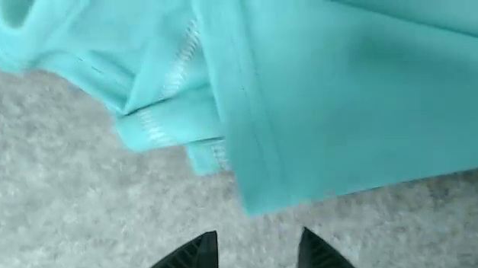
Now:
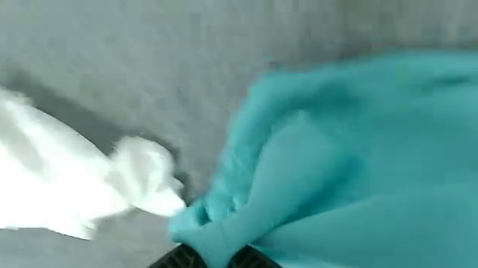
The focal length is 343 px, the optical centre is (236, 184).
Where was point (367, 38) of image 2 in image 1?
out of view
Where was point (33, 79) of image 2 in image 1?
out of view
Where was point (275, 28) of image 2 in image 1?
out of view
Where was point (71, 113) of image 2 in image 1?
out of view
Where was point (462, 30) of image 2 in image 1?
out of view
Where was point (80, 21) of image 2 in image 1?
out of view
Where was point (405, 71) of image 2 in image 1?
out of view
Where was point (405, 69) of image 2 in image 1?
out of view
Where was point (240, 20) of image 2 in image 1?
out of view
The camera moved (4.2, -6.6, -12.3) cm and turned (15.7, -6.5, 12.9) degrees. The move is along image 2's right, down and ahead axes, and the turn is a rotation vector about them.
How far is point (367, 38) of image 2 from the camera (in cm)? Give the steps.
Same point in image 1: out of view, so can't triangulate
Depth by eye: about 25.9 cm
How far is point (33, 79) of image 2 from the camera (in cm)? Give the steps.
Same point in image 1: out of view, so can't triangulate
Depth by eye: about 29.8 cm
